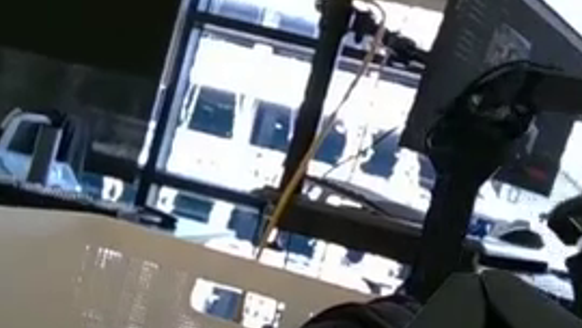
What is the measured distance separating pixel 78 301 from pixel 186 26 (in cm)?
309.6

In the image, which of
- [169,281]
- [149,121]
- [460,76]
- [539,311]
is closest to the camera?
[539,311]

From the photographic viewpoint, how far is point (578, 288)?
1.536 ft

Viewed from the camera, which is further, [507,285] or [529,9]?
[529,9]

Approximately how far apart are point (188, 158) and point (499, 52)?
235.0 cm

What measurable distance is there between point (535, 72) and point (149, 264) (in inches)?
16.00

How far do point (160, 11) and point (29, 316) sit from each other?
313.6cm

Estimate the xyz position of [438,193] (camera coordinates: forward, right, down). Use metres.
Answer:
(0.753, 0.163, 0.032)

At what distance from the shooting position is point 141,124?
3.447 meters

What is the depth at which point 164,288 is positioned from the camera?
0.520 meters

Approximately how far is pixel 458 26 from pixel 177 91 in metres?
2.457

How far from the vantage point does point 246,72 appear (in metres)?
3.490

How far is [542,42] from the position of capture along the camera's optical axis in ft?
4.612

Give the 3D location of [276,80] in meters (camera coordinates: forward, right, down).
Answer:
(3.465, -0.056, -0.403)

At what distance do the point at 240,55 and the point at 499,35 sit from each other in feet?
7.642

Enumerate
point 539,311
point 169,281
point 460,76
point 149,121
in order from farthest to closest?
1. point 149,121
2. point 460,76
3. point 169,281
4. point 539,311

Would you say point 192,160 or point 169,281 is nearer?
point 169,281

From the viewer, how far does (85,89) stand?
349.8 cm

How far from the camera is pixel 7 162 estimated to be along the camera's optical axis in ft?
9.356

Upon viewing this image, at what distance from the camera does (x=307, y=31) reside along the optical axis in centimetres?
346.4

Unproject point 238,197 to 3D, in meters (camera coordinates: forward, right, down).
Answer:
(3.386, -0.237, 0.161)

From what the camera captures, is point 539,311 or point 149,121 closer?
point 539,311

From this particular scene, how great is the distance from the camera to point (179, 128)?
11.462 ft
